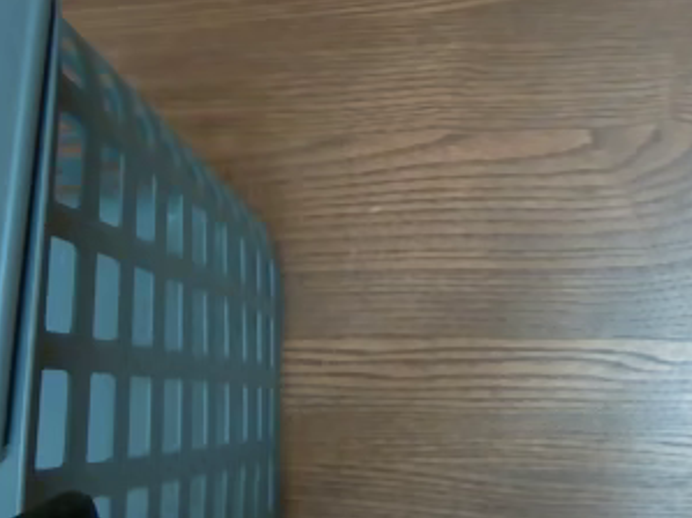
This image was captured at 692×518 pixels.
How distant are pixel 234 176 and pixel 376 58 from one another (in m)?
0.114

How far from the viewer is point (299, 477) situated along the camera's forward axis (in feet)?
1.448

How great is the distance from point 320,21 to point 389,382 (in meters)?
0.233

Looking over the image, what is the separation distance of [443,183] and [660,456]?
0.199 metres

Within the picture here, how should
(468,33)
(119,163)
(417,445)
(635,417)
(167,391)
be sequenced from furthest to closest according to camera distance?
(468,33), (417,445), (635,417), (167,391), (119,163)

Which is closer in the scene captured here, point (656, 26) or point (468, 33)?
point (656, 26)

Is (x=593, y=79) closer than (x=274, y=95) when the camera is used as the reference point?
Yes

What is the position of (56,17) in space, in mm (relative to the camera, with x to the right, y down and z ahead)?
(-66, -57, 194)

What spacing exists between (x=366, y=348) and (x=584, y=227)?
144mm

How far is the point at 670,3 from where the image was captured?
0.425m

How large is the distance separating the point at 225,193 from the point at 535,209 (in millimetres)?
172

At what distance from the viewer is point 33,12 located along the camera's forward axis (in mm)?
185

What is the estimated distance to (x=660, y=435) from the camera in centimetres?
38.2

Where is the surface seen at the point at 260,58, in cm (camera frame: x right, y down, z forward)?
(-5.2, -12.8, 50.1)

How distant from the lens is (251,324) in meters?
0.396

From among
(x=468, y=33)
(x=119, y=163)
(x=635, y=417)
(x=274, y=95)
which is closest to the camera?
(x=119, y=163)

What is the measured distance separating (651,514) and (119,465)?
273mm

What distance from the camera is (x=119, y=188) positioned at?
10.25 inches

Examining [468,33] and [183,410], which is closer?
[183,410]

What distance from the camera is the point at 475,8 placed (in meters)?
0.462

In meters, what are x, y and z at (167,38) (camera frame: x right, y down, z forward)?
(-0.113, -0.144, 0.524)

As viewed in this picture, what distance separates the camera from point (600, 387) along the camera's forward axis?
15.61 inches

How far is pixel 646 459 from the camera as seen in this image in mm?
382
